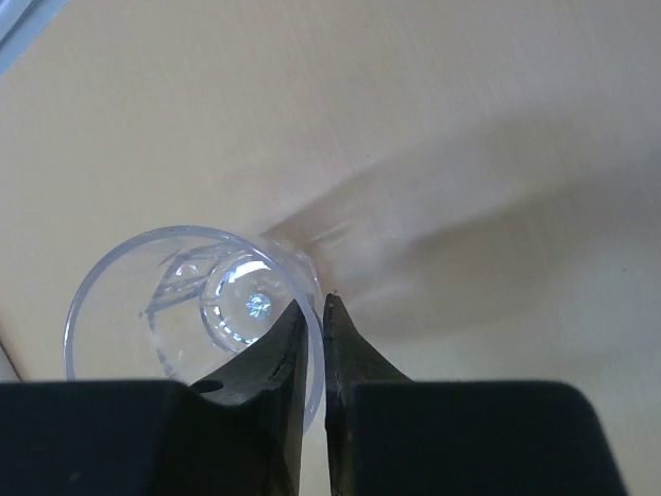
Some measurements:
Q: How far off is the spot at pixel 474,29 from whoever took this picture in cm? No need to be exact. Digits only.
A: 17
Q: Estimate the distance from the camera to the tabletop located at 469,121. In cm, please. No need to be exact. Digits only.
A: 17
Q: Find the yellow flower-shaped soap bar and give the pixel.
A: not in the image
